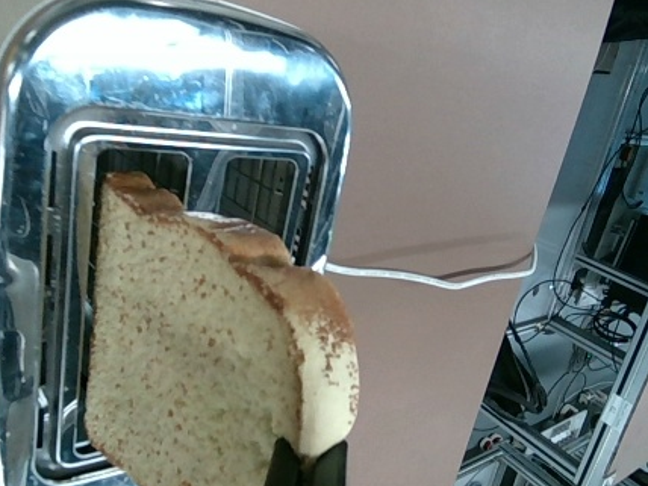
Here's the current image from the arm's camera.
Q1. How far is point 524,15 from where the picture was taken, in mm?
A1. From the lens, point 524,15 is about 575 mm away.

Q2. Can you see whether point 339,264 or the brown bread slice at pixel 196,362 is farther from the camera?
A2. For point 339,264 versus the brown bread slice at pixel 196,362, the deeper object is point 339,264.

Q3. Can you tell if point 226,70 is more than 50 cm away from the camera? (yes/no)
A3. no

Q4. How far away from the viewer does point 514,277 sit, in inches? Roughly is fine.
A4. From the lens, point 514,277 is about 29 in away.

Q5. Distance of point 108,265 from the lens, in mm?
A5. Seen from the camera, point 108,265 lies at a depth of 216 mm.

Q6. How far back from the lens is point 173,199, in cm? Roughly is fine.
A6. The depth of point 173,199 is 21 cm.

